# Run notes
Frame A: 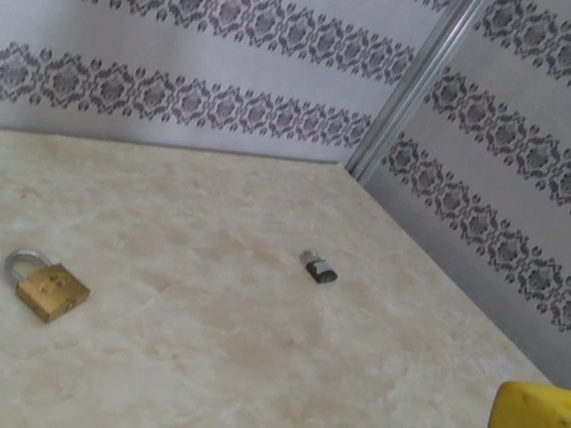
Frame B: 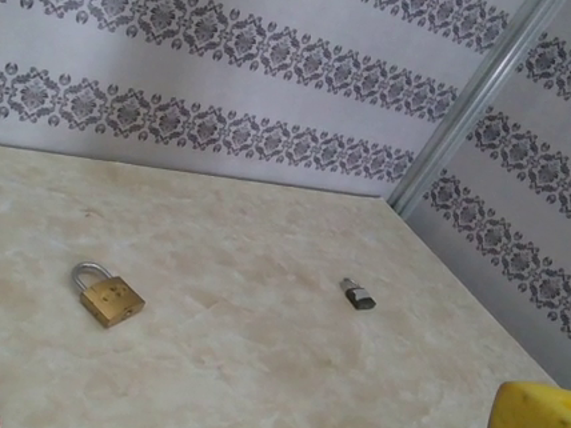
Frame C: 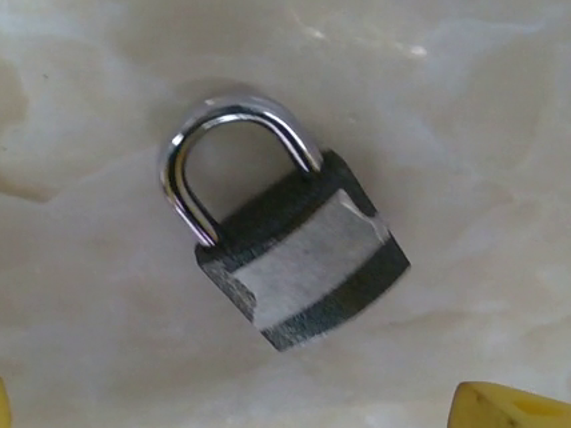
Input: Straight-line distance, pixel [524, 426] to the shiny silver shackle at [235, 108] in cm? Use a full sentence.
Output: The Euclidean distance from pixel [524, 426] to the shiny silver shackle at [235, 108] measures 6.5 cm.
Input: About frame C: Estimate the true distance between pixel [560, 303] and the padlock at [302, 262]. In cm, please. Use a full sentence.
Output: The distance from pixel [560, 303] to the padlock at [302, 262] is 7.8 cm.
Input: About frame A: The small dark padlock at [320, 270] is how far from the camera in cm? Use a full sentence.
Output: The picture puts the small dark padlock at [320, 270] at a depth of 65.0 cm.
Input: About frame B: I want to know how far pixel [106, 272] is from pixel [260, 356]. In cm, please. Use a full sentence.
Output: Going straight from pixel [106, 272] to pixel [260, 356] covers 17.5 cm.
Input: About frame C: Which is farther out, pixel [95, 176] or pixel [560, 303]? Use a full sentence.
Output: Seen from the camera, of pixel [95, 176] and pixel [560, 303] the further one is pixel [560, 303].
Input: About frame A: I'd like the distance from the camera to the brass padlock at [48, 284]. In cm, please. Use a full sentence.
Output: Along the camera's viewing axis, the brass padlock at [48, 284] is 41.6 cm out.
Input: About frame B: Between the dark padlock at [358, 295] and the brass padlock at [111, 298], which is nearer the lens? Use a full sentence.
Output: Checking the brass padlock at [111, 298] against the dark padlock at [358, 295], the one with less depth is the brass padlock.
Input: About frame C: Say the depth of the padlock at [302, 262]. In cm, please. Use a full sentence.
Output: The picture puts the padlock at [302, 262] at a depth of 9.5 cm.
